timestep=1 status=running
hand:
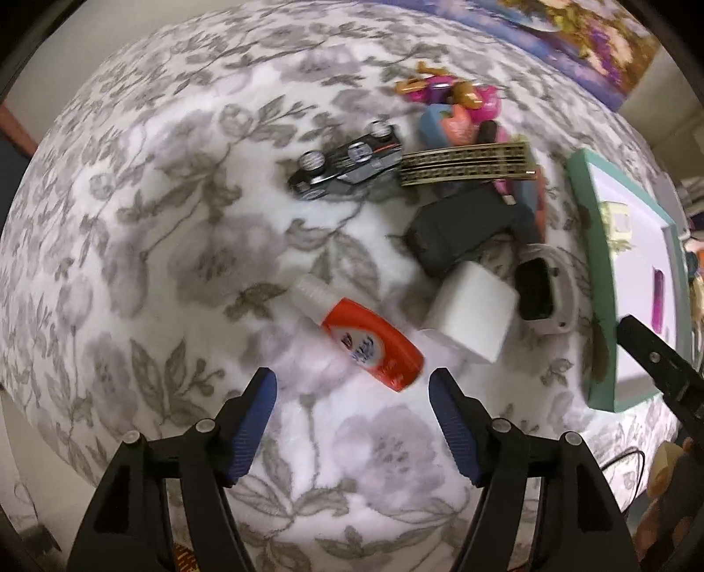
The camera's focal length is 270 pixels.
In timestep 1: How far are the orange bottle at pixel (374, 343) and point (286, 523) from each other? 13.1 cm.
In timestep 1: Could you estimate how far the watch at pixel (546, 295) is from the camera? 12.6 cm.
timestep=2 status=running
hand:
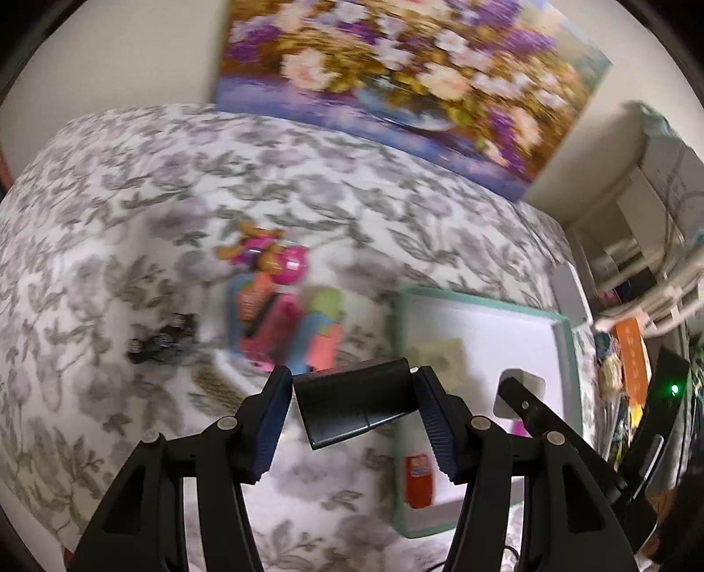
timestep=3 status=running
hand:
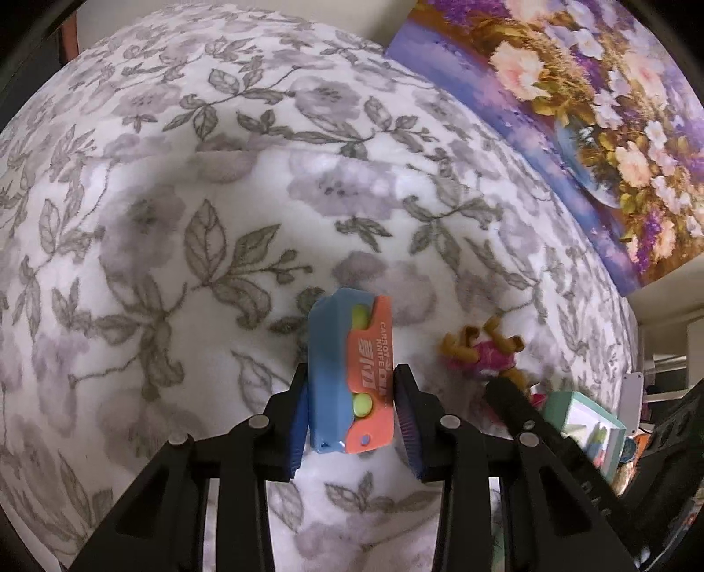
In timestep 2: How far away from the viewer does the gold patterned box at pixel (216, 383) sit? 19.6 cm.
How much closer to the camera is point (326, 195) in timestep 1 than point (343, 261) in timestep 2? 11.9 cm.
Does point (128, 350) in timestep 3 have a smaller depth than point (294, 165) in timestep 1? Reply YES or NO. YES.
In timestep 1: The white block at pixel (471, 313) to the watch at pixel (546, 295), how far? 5.4 cm.
